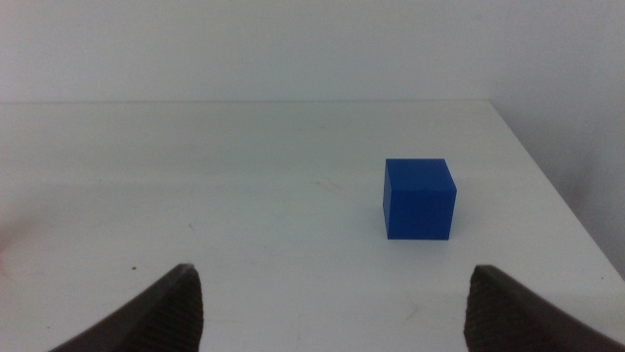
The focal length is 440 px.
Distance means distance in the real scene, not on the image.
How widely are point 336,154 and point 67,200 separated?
27.9 centimetres

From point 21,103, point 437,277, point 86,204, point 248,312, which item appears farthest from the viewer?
point 21,103

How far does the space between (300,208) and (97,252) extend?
0.178 meters

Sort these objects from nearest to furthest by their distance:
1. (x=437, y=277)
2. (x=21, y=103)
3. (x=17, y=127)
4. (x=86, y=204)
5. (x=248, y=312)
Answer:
(x=248, y=312)
(x=437, y=277)
(x=86, y=204)
(x=17, y=127)
(x=21, y=103)

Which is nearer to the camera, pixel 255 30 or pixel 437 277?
pixel 437 277

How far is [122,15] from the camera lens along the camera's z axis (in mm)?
589

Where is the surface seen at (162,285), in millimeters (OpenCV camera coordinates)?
(-33, 24, 99)

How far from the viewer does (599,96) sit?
585 mm

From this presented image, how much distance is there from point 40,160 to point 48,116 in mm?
129

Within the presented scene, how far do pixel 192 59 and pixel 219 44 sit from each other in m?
0.044

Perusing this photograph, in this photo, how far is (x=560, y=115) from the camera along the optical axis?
0.633 meters

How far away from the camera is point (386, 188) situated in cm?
38.2

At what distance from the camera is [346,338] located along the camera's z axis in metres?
0.297

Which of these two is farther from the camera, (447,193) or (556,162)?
(556,162)

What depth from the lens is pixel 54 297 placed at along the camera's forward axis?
0.332 m

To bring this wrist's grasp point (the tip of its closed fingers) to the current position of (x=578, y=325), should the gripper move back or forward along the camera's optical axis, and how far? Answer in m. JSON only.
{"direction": "back", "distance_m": 0.033}

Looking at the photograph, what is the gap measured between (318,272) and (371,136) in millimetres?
239

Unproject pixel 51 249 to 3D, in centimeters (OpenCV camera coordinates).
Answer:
(-22.1, 6.3, 37.6)

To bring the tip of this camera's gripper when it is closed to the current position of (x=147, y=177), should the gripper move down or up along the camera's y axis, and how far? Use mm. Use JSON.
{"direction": "up", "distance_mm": 29}

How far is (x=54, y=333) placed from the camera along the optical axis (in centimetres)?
30.5

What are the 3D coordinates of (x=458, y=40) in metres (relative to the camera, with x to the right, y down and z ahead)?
(0.191, -0.176, 0.583)

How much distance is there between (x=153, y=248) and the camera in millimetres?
374

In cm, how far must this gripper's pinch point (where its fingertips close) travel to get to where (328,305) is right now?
21.2

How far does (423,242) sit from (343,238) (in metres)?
0.068

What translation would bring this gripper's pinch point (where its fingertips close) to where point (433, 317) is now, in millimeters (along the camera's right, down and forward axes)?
(77, 68, 191)

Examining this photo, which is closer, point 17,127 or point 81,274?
point 81,274

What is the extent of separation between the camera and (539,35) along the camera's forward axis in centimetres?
57.6
